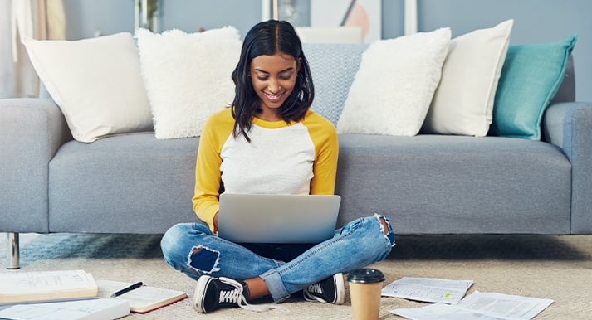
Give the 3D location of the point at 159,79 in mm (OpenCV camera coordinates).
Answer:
(-494, -294, 2664)

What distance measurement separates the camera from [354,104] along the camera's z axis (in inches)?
111

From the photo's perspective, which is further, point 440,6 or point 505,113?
point 440,6

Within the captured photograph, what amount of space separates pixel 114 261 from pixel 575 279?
1.53m

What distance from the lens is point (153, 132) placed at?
9.29 ft

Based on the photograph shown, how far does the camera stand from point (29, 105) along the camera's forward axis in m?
2.46

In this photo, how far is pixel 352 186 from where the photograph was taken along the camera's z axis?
96.8 inches

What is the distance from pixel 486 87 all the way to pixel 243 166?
1090 millimetres

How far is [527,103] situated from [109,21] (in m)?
3.71

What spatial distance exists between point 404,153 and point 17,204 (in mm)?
1302

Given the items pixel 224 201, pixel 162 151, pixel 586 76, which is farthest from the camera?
pixel 586 76

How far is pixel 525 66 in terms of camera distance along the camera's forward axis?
9.11ft

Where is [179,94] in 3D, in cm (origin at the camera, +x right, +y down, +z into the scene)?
(-41, -23, 262)

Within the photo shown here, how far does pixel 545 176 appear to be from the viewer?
244 cm

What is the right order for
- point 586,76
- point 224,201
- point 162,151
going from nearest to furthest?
1. point 224,201
2. point 162,151
3. point 586,76

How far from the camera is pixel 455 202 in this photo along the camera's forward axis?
8.03 feet

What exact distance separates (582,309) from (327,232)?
2.30 ft

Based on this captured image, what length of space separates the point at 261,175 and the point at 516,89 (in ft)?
3.84

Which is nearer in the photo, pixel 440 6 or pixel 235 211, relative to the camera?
pixel 235 211

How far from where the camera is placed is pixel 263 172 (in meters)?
2.11

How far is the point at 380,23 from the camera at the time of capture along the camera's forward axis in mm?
5642

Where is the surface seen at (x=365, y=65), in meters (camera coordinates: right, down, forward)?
(0.27, -0.37, 2.90)

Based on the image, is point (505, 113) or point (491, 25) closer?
point (505, 113)
